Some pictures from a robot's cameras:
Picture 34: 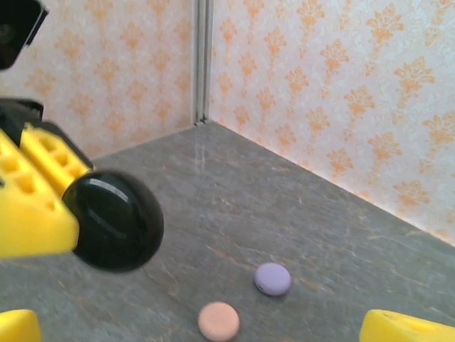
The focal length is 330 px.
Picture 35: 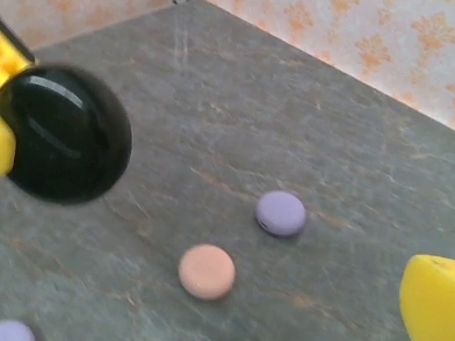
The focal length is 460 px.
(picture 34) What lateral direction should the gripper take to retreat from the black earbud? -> right
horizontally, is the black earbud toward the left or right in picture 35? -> left
